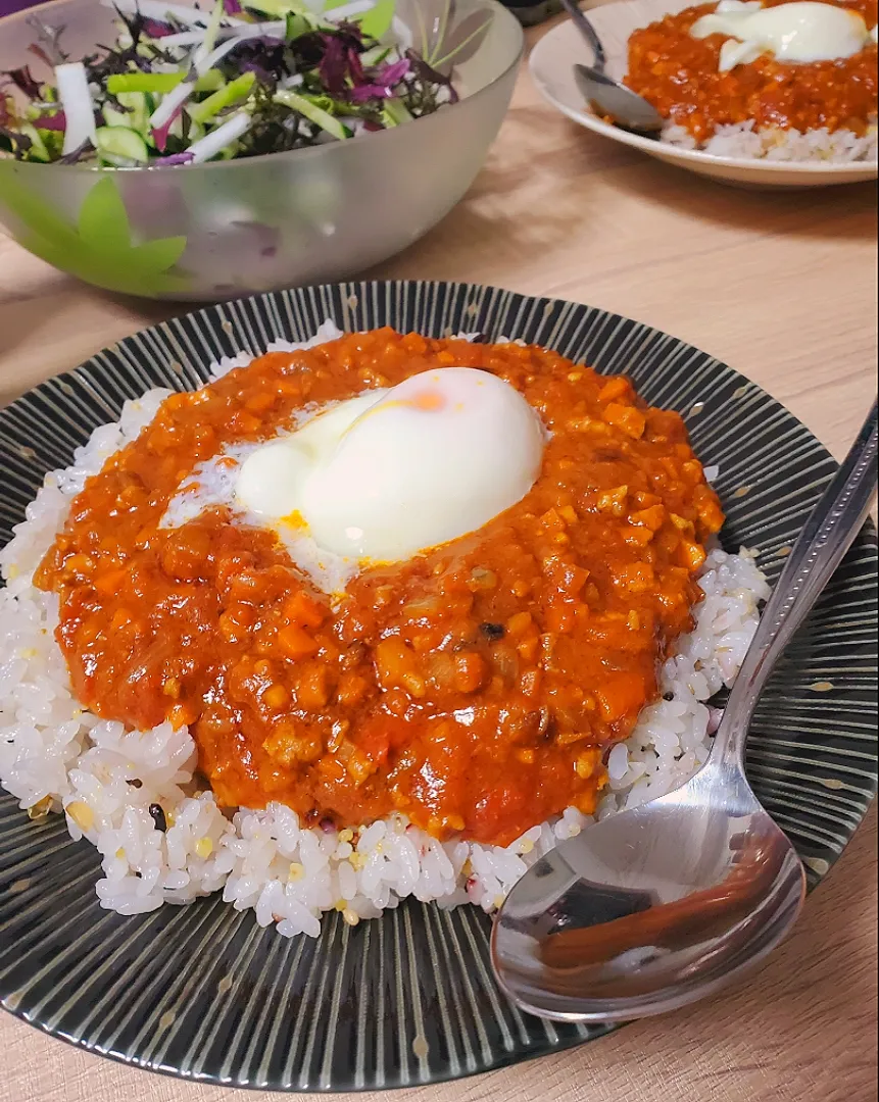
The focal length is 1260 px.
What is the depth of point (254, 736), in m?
0.277
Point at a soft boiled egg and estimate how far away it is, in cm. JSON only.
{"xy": [400, 466], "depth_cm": 29.6}
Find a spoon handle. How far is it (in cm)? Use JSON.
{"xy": [800, 588], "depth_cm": 28.7}
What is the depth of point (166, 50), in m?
0.443
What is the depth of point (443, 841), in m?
0.276
